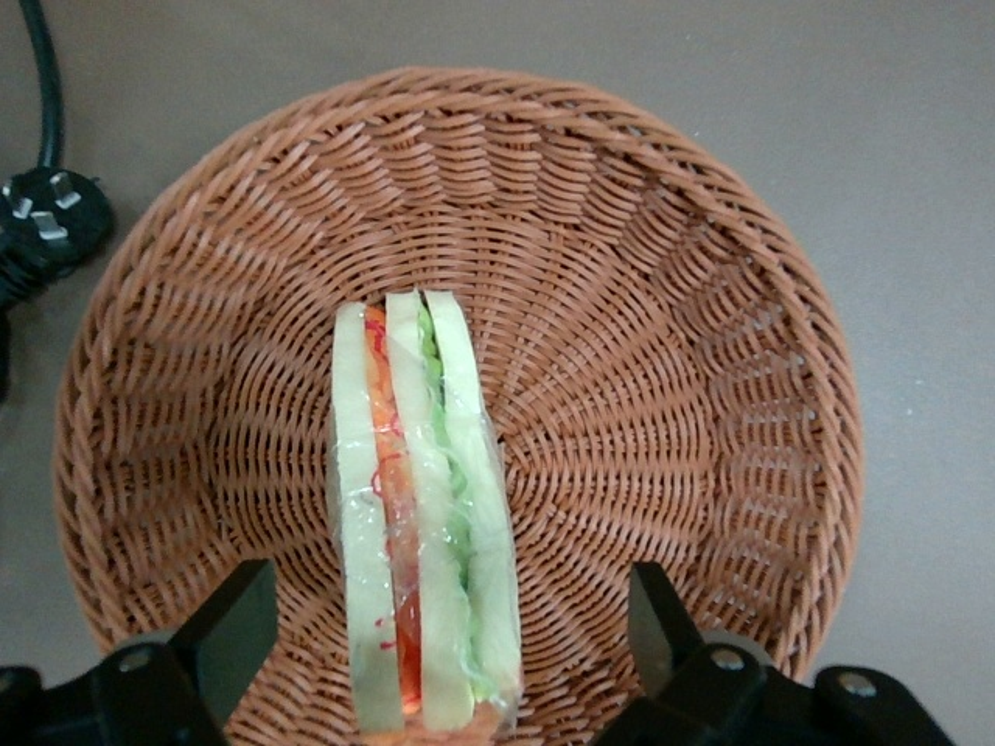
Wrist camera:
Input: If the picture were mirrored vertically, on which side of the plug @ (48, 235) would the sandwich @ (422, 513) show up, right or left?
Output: right
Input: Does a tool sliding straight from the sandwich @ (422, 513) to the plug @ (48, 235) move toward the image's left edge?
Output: yes
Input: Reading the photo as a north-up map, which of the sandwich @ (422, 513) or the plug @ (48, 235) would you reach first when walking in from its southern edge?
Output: the sandwich
